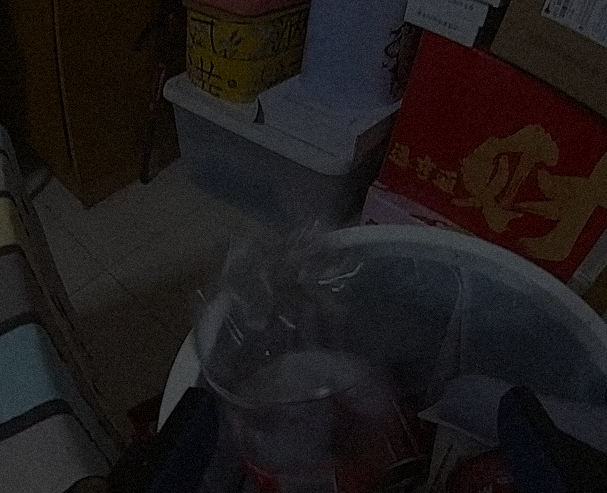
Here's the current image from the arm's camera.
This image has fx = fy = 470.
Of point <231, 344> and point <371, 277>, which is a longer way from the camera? point <371, 277>
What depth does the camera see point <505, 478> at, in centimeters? 19.6 cm
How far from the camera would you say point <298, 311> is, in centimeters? 25.0 cm
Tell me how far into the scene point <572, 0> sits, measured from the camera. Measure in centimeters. 47.3 cm
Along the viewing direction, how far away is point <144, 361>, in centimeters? 73.9 cm
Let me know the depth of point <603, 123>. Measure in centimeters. 54.2 cm
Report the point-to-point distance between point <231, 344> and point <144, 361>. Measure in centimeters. 59.9 cm
